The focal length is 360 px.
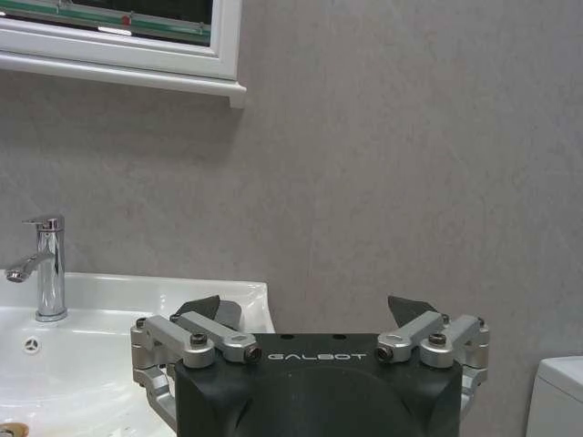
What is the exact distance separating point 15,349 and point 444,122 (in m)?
0.958

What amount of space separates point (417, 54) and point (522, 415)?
931 mm

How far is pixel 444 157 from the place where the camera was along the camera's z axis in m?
0.810

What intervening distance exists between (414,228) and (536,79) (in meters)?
0.454

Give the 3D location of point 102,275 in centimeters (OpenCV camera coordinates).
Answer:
(-37.8, 11.2, 72.9)

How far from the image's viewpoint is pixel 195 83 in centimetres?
61.9

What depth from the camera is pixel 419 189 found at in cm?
81.0

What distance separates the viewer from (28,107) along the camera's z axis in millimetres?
690

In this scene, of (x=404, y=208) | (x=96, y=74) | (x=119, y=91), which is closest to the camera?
(x=96, y=74)

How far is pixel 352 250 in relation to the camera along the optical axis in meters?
0.806

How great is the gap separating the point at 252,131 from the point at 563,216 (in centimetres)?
78.2

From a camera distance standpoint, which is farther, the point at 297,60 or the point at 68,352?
the point at 297,60

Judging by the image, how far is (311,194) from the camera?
78.1cm

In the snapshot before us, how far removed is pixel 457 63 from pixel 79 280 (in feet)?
3.073

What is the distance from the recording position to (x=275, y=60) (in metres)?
0.742

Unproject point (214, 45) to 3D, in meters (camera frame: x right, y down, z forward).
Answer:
(-0.125, -0.309, 0.619)

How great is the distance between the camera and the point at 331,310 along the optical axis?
81.5 centimetres

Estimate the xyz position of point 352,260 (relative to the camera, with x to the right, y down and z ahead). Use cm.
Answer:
(15.2, 9.1, 80.8)

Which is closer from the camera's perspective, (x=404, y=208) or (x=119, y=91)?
(x=119, y=91)

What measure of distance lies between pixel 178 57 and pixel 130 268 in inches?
16.87

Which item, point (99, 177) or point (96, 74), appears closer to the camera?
point (96, 74)

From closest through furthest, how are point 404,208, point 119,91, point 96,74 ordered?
point 96,74 < point 119,91 < point 404,208

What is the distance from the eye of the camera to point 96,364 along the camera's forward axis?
618 mm
